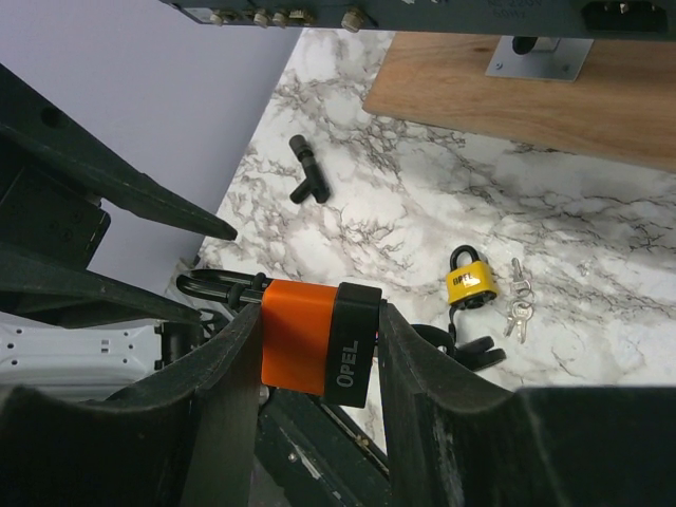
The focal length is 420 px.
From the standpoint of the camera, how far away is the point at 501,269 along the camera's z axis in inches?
16.83

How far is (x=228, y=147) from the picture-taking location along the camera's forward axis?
81.5 centimetres

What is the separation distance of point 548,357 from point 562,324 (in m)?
0.03

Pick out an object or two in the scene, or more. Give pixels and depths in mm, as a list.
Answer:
- orange padlock (307, 338): 147 mm

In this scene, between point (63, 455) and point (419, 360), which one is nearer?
point (63, 455)

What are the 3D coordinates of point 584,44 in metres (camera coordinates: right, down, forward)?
(0.241, -0.209, 0.406)

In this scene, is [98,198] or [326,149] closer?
[98,198]

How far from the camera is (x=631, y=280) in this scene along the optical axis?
35.3cm

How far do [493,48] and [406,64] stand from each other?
4.79 inches

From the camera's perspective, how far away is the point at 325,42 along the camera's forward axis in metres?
0.70

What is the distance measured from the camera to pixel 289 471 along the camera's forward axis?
1.788ft

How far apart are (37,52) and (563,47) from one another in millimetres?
679

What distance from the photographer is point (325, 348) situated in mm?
147

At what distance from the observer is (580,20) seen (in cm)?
14.2

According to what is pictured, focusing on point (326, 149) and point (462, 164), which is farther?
point (326, 149)

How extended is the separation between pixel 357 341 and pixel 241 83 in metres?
0.75

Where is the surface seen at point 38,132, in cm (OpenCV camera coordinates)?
(-11.5, -4.7, 15.5)

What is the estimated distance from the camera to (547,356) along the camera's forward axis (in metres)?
0.38
